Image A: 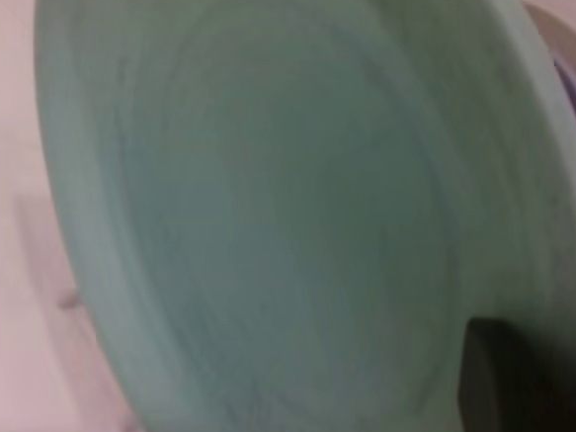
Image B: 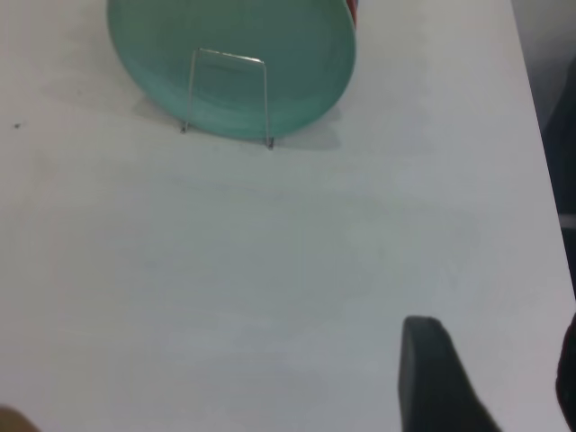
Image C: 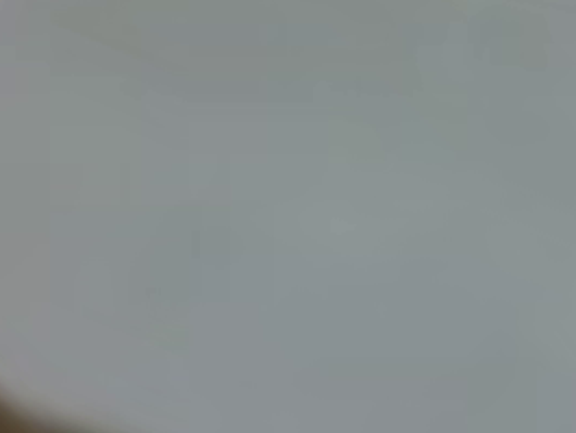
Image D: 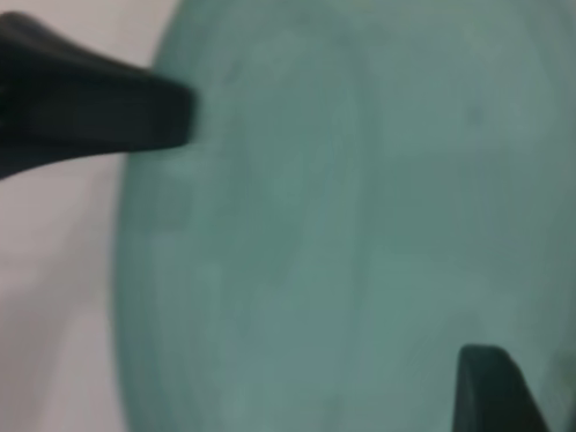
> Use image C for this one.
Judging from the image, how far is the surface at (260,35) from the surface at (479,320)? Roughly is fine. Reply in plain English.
0.12 m or so.
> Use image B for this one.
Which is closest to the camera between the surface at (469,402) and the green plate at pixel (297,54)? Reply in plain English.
That's the surface at (469,402).
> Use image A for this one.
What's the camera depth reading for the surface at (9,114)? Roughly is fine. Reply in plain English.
0.37 m, roughly.
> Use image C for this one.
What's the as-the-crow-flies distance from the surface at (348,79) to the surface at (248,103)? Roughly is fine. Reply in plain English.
Roughly 0.04 m in a straight line.
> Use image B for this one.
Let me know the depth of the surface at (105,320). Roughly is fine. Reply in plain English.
0.42 m, roughly.
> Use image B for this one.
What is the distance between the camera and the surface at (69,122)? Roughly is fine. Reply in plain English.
Estimated at 0.51 m.
